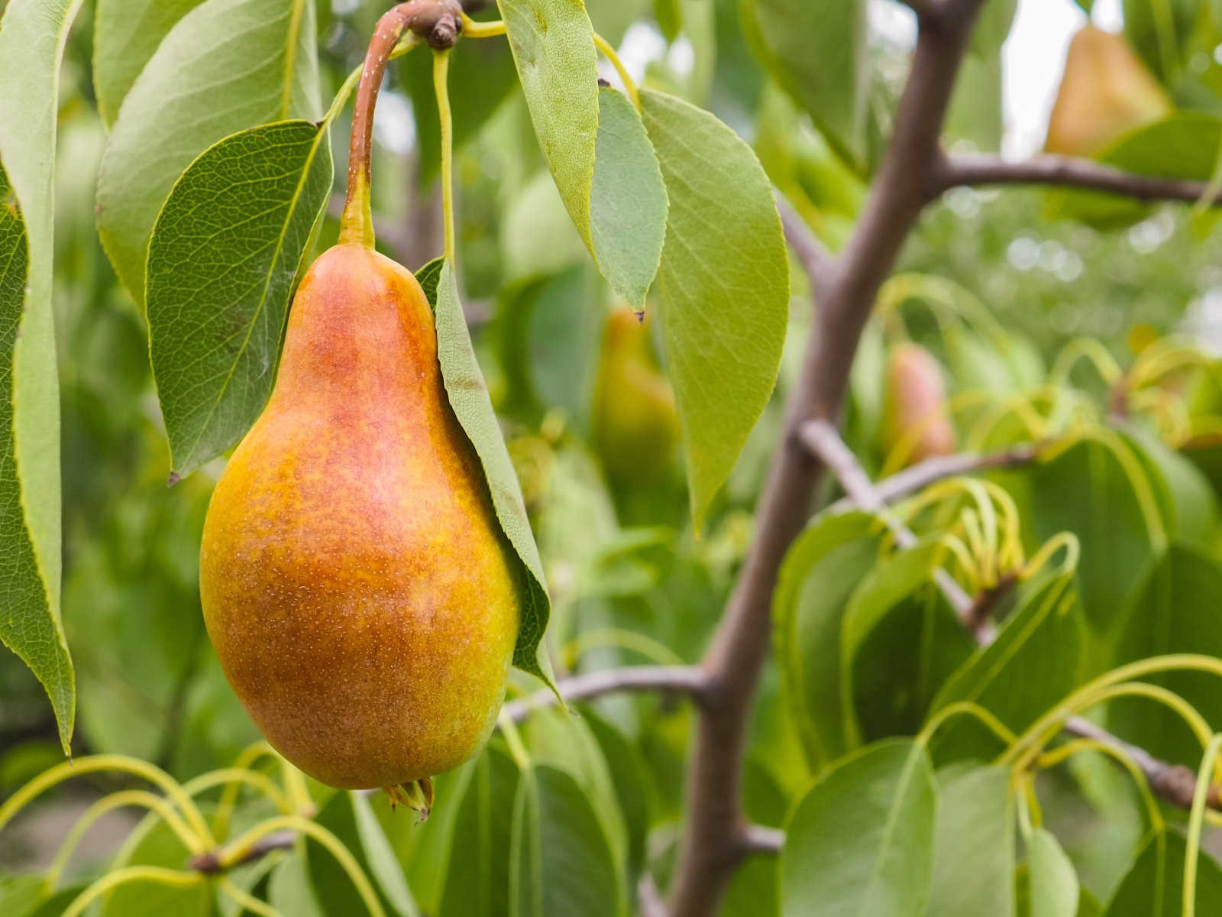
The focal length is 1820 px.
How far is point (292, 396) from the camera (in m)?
0.343
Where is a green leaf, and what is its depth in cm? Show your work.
Position in the image: (718, 285)
Endpoints: (699, 523), (706, 113)
Size in pixels = √((706 − 699)² + (523 − 113)²) = 410 px
True size ≈ 8.7 cm
Depth = focal length × true size ÷ size in pixels = 1820 × 8.7 ÷ 410 = 38.6 cm
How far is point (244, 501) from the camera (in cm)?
32.6
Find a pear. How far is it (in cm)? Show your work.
Position in the image: (360, 547)
Endpoints: (346, 248), (376, 786)
Size in pixels = √((376 − 346)² + (786 − 248)²) = 539 px
True size ≈ 9.7 cm
Depth = focal length × true size ÷ size in pixels = 1820 × 9.7 ÷ 539 = 32.8 cm
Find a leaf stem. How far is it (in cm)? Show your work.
Position in the image: (445, 147)
Endpoints: (440, 52), (450, 262)
Size in pixels = √((450 − 440)² + (262 − 52)²) = 210 px
True size ≈ 4.1 cm
Depth = focal length × true size ÷ size in pixels = 1820 × 4.1 ÷ 210 = 35.5 cm
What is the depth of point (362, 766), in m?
0.329
